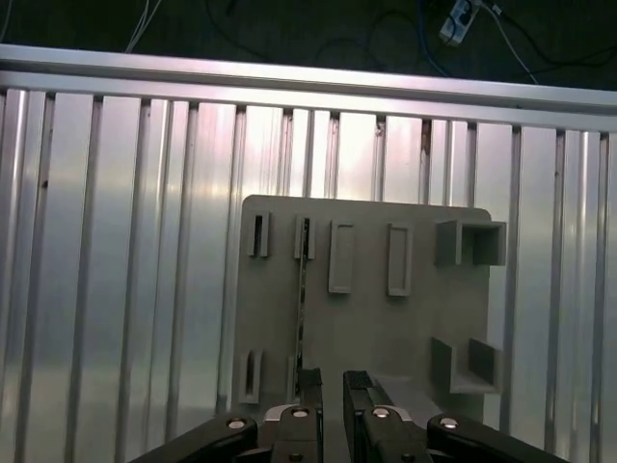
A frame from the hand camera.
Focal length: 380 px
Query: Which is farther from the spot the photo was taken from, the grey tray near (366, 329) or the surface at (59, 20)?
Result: surface at (59, 20)
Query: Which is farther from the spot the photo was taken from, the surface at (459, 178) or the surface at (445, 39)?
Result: surface at (445, 39)
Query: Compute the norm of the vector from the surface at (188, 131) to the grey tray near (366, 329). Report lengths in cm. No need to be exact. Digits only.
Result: 22
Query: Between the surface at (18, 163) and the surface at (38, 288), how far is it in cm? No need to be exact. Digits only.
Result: 11
